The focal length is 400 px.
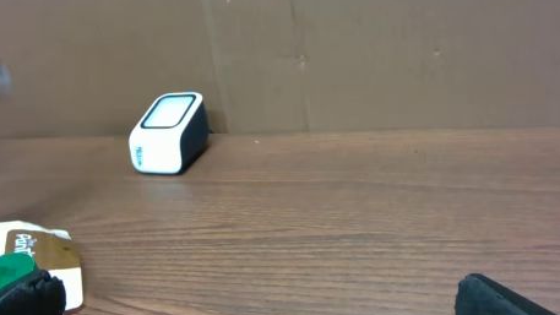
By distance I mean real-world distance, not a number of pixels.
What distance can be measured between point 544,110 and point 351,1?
1.002 feet

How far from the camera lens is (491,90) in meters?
0.56

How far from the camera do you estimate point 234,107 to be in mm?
685

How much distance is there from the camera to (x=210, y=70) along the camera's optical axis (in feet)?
2.18

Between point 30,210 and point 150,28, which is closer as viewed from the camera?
point 30,210

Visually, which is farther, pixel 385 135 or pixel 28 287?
pixel 385 135

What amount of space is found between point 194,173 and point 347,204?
0.24m

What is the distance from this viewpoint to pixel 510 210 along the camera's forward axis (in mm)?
410

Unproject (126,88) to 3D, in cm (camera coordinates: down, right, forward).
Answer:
(-12.9, -28.9, 73.6)

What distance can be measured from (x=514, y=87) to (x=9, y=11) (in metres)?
0.89

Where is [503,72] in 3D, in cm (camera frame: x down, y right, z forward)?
(-11.5, 30.2, 54.3)

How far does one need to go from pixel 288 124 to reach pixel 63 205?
364mm

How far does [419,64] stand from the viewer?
0.57 meters

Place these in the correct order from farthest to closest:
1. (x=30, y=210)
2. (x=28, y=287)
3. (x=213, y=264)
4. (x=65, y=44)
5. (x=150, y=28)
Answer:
(x=65, y=44) → (x=150, y=28) → (x=30, y=210) → (x=213, y=264) → (x=28, y=287)

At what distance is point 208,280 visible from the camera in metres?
0.38

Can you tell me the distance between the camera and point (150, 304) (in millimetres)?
360

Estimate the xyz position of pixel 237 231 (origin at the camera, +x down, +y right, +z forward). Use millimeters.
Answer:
(81, -48, 443)

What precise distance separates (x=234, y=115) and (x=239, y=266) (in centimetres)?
35.4

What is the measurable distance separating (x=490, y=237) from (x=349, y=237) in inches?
5.13

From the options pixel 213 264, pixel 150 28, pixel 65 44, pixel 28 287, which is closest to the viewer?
pixel 28 287

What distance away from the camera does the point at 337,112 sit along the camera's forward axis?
636 mm

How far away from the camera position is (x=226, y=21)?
0.62 metres
